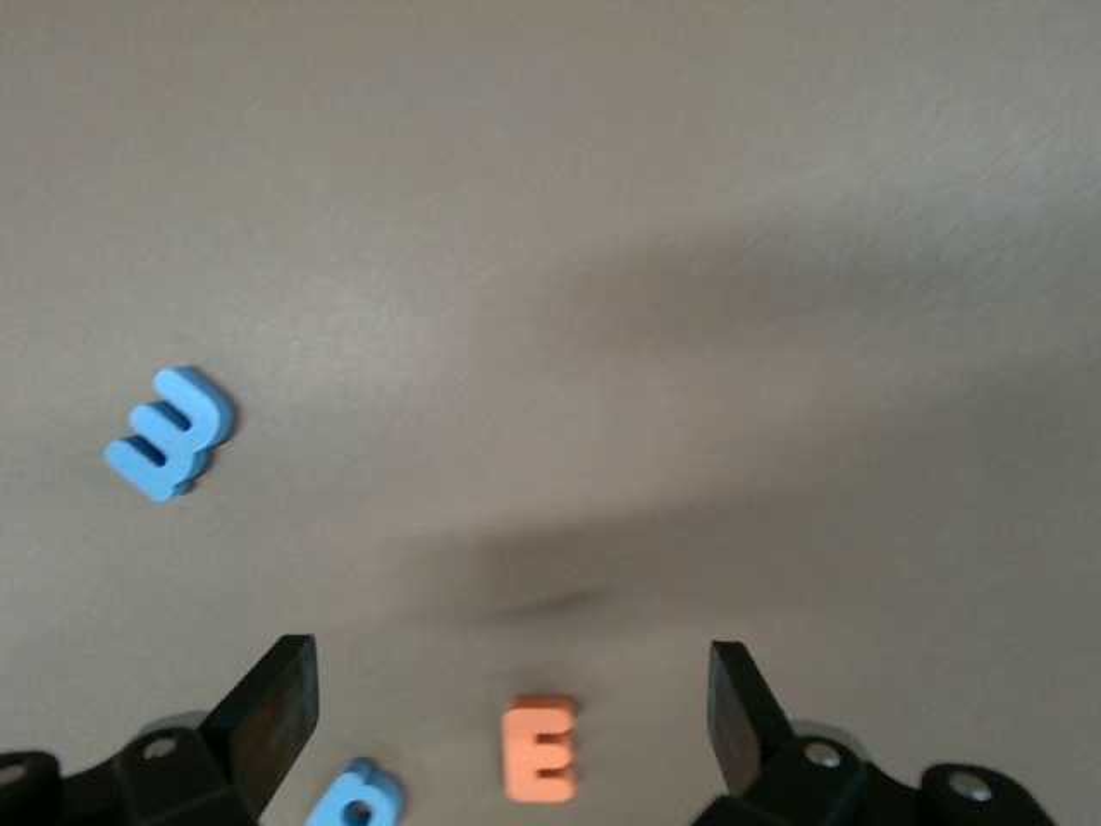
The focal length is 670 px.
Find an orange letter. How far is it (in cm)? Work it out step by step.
Position in the image: (539, 752)
Opposite edges: (501, 749), (573, 749)
Span in the image = 573 - 501 = 72 px
Physical span: about 2.2 cm
Depth = focal length * physical span / span in the image = 670 * 2.2 / 72 = 20.5 cm
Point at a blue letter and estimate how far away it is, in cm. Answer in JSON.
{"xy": [356, 799], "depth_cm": 21.8}
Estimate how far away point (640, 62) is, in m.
0.181
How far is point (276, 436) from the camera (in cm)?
20.2
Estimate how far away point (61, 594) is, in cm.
21.4
